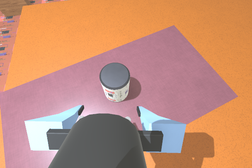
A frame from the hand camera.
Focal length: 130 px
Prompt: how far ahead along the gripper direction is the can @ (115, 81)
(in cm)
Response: roughly 14.1 centimetres

